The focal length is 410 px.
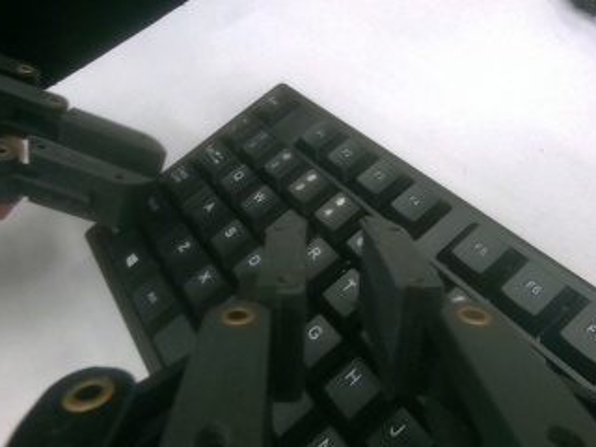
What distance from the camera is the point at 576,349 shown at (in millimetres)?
109

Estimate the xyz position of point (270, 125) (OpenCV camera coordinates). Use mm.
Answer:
(-13, -48, 199)

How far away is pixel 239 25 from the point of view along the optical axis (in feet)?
0.98

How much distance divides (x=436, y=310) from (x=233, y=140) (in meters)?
0.15

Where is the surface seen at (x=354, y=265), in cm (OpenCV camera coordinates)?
(2.0, 1.5, 14.5)

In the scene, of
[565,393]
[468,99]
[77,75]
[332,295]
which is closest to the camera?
[565,393]

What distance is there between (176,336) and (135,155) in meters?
0.08

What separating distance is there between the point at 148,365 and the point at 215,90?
0.18 m

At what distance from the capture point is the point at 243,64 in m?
0.27

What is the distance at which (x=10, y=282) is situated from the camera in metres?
0.21

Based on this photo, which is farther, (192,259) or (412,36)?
(412,36)

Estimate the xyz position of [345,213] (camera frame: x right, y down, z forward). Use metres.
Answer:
(0.018, -0.004, 0.154)

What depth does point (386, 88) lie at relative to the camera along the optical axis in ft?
0.72

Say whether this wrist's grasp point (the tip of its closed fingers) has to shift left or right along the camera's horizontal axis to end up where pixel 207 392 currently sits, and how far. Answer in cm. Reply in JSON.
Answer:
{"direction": "left", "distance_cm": 2.0}

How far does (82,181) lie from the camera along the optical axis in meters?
0.14

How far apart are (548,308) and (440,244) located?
0.04 metres

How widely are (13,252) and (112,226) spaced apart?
10.9 cm

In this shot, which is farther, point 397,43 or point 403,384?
point 397,43

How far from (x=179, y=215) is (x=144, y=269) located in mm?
29

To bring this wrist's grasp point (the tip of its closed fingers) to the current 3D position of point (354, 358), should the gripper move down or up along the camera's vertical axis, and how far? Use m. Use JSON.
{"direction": "down", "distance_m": 0.035}

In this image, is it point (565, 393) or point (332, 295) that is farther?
point (332, 295)

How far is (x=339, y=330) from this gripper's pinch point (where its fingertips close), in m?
0.04

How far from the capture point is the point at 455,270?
5.25 inches

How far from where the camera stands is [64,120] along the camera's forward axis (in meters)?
0.16

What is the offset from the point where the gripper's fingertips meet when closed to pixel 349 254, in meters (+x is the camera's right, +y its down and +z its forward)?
(0.010, 0.005, 0.034)

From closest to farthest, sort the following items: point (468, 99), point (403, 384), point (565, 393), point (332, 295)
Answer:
point (565, 393)
point (403, 384)
point (332, 295)
point (468, 99)

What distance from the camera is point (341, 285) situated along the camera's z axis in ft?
0.45
